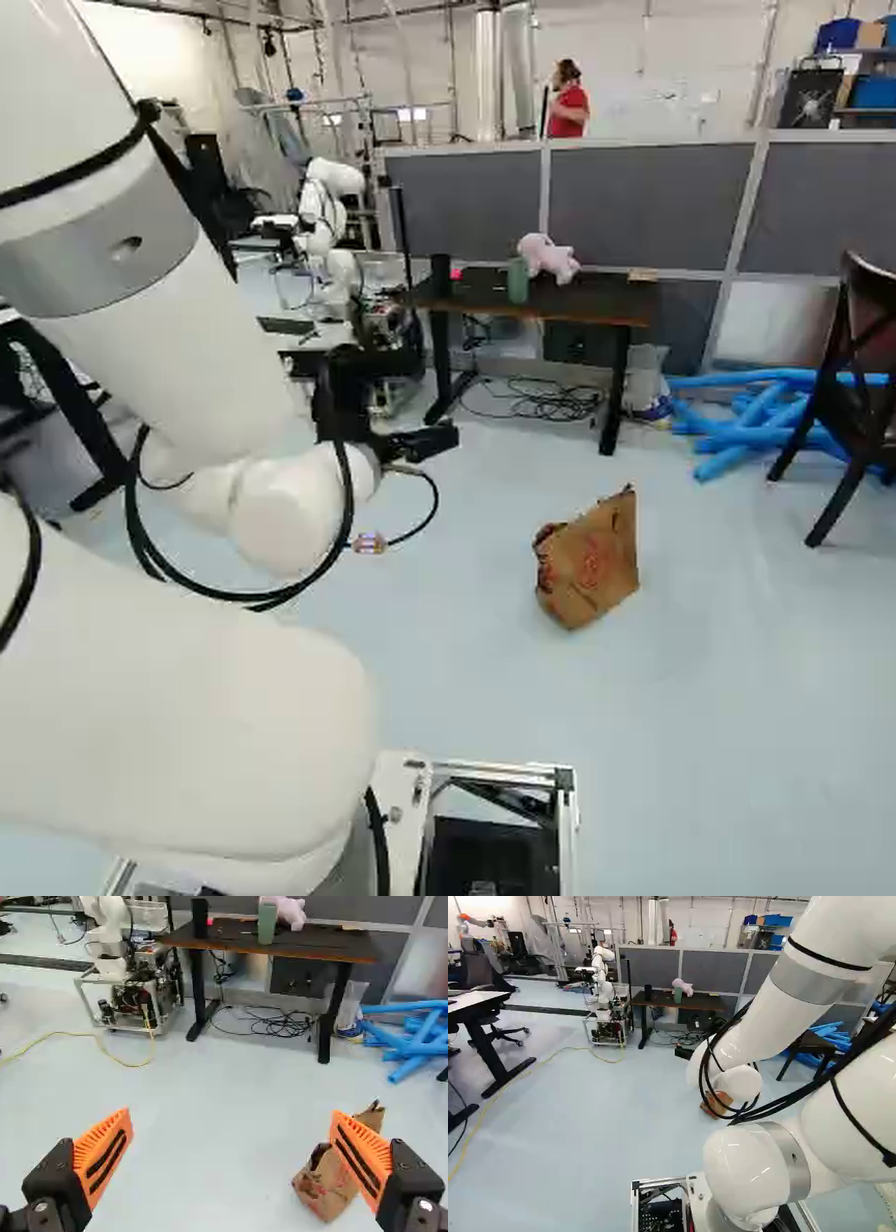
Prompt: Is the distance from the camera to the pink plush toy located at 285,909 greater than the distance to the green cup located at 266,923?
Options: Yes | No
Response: Yes

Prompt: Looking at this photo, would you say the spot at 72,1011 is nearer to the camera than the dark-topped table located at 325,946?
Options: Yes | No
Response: No

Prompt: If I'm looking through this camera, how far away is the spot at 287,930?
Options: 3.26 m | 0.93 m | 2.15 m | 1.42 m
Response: 1.42 m

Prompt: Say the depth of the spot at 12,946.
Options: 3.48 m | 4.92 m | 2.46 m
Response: 3.48 m

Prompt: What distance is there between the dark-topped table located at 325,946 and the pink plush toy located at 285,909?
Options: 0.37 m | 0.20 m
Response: 0.37 m

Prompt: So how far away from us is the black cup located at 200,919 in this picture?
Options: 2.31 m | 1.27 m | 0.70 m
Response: 1.27 m

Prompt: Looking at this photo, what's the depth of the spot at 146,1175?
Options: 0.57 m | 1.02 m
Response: 1.02 m

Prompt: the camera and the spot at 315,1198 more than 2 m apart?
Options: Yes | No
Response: No

